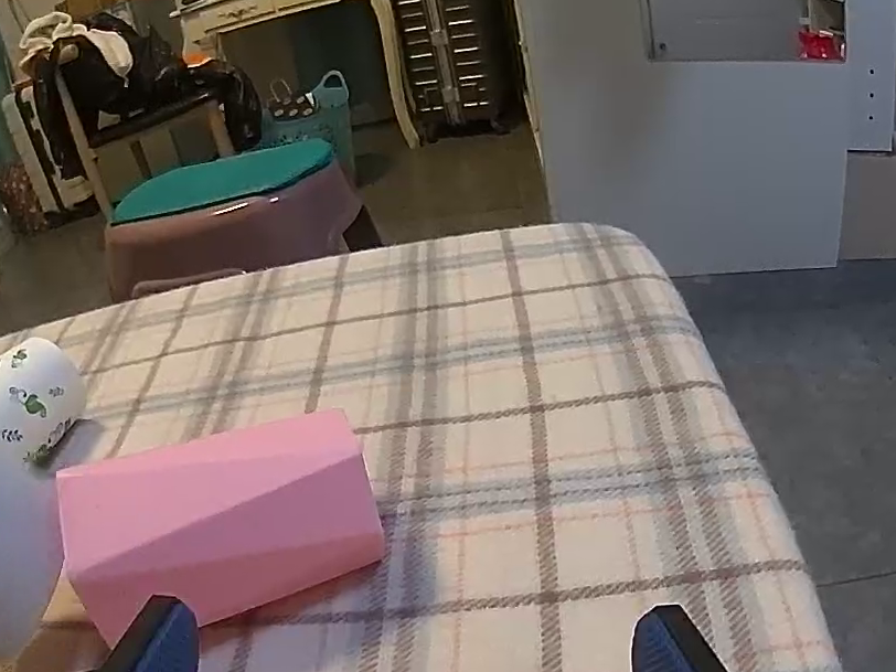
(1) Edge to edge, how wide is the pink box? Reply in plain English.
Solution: Maybe 2.2 inches.
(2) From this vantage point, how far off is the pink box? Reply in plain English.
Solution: About 7.5 inches from the camera.
